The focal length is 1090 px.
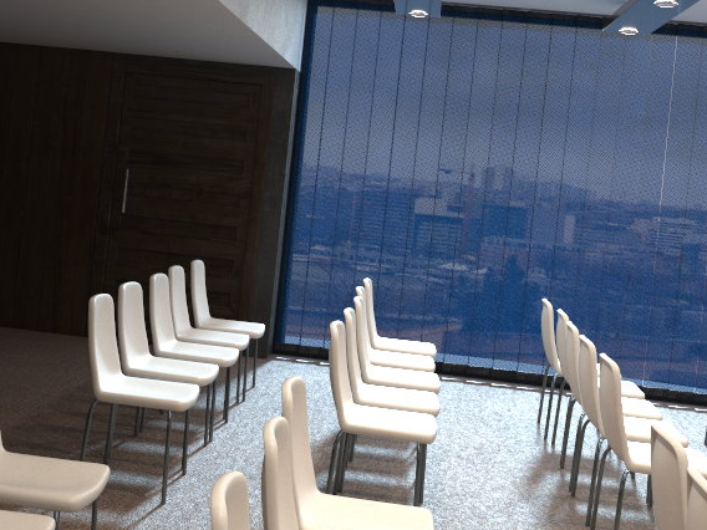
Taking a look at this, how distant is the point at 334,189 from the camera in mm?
9359

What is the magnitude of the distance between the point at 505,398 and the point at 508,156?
79.8 inches

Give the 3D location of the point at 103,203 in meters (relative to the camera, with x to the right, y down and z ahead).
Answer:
(-2.14, -0.53, 9.25)

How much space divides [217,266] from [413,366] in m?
2.88

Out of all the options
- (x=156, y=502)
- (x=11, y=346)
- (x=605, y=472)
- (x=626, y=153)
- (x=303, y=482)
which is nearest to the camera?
(x=303, y=482)

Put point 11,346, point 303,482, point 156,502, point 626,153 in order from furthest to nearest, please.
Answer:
point 626,153 > point 11,346 > point 156,502 > point 303,482

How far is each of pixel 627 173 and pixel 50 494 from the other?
6.64 metres

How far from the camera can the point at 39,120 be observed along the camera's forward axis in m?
9.22

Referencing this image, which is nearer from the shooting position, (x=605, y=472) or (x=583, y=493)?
(x=583, y=493)

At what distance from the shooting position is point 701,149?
9.12 meters

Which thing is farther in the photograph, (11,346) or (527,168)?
(527,168)

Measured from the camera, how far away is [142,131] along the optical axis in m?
9.24

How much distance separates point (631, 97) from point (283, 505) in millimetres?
6717

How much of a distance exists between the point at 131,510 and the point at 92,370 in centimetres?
67

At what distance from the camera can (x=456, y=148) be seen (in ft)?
30.4

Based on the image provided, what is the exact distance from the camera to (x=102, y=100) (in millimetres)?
9177

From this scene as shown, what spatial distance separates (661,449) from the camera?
363 cm

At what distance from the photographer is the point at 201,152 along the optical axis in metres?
9.19

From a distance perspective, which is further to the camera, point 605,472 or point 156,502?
point 605,472

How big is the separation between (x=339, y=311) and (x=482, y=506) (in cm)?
385

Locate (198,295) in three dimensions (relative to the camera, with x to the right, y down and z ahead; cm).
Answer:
(-112, 22, 786)

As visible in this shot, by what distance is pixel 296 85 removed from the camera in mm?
9243

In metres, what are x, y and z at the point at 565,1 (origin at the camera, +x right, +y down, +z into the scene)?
(1.68, -2.09, 8.59)
